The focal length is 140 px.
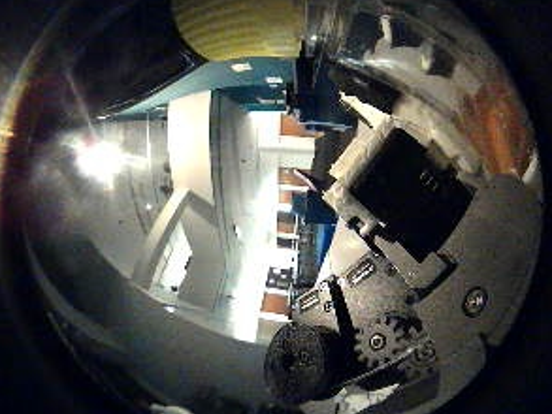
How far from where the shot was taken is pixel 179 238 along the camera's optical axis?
13.451 feet

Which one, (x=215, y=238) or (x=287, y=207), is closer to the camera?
(x=215, y=238)

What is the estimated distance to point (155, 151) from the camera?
10.881ft

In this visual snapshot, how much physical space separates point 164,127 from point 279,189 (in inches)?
185.71

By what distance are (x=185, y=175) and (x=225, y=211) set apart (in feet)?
5.179

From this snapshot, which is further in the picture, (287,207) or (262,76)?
(287,207)

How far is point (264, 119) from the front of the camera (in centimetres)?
480.7

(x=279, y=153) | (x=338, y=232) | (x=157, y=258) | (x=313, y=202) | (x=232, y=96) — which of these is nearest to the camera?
(x=338, y=232)

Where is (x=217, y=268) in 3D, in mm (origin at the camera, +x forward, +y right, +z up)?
(4316, -1919, -2020)

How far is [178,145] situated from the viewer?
321.3 centimetres

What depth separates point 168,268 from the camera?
3639mm

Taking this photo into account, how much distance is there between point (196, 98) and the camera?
2.663m

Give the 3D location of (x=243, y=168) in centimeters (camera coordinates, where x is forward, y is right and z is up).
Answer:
(500.9, -117.1, 139.4)

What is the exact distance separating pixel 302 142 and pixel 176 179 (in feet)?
14.475

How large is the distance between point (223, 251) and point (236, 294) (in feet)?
7.774

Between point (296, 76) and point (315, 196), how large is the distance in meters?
1.449

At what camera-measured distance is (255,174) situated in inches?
228.09

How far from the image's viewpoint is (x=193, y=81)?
2042 mm

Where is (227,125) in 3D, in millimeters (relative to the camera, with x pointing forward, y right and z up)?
(3624, -1437, 2348)

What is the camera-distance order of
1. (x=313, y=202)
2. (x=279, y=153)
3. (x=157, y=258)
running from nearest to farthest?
(x=313, y=202), (x=157, y=258), (x=279, y=153)

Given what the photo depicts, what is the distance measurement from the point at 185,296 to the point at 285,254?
414.8 cm

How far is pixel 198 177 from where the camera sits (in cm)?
350.5

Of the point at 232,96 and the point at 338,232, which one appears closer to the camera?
the point at 338,232
